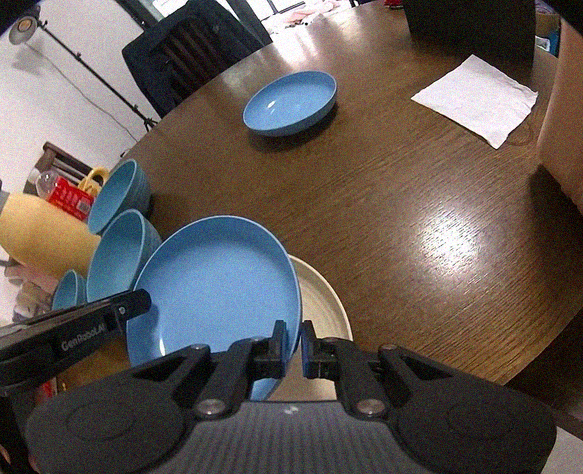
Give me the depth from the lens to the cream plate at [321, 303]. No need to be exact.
Approximately 231 mm

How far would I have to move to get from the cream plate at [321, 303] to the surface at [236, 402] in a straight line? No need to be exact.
Approximately 174 mm

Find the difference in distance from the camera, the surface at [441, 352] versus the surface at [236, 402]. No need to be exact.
Approximately 126 mm

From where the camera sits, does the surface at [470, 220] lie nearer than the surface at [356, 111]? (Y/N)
Y

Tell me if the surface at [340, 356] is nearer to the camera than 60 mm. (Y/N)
N

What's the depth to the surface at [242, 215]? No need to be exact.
Approximately 321 mm

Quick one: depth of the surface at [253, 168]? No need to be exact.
Approximately 347 mm

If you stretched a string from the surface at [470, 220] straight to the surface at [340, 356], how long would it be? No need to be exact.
Approximately 206 mm

